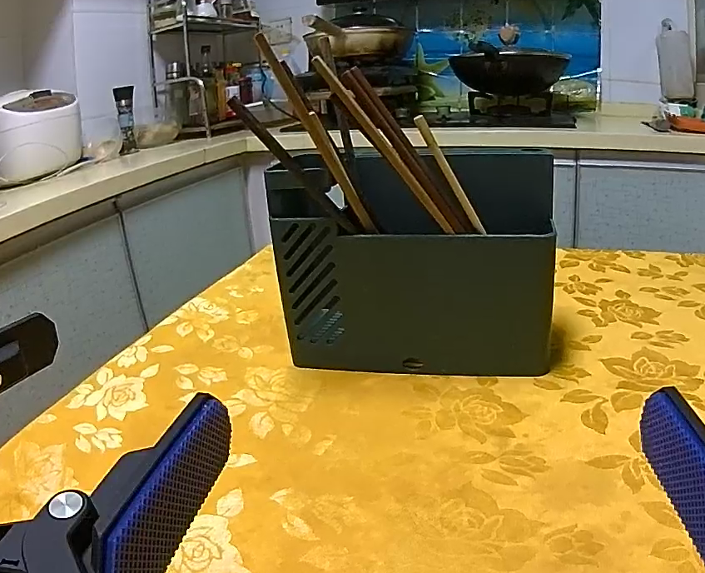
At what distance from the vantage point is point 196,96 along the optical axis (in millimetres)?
1385

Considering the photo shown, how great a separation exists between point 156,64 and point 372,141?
1.373m

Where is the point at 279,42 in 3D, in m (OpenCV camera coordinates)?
(-0.284, -0.852, 1.669)

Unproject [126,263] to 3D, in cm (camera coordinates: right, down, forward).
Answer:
(-43.9, -3.8, 92.7)

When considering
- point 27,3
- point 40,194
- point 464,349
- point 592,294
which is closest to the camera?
point 464,349

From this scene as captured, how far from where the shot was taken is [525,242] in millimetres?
330

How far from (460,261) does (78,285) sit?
73.1cm

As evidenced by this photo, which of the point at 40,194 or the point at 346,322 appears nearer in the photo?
the point at 346,322

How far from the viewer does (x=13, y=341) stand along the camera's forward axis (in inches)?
5.57

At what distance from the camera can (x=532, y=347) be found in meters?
0.361

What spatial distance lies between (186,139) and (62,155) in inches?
17.36

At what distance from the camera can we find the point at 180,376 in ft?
1.389

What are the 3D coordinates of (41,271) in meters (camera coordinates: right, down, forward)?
(-0.519, -0.017, 0.736)

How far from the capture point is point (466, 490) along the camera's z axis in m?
0.273

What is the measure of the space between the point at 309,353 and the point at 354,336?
0.045 m

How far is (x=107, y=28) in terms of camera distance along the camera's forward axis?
1.191 meters

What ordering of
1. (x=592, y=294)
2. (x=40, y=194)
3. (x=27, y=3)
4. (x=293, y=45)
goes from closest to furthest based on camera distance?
1. (x=592, y=294)
2. (x=40, y=194)
3. (x=27, y=3)
4. (x=293, y=45)

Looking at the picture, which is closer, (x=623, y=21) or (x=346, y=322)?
(x=346, y=322)

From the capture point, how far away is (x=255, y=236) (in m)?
1.350

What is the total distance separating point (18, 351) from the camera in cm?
13.9

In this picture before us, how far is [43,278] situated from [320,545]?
0.713 meters

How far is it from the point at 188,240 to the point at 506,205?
0.879 m

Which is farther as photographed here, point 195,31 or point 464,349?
point 195,31
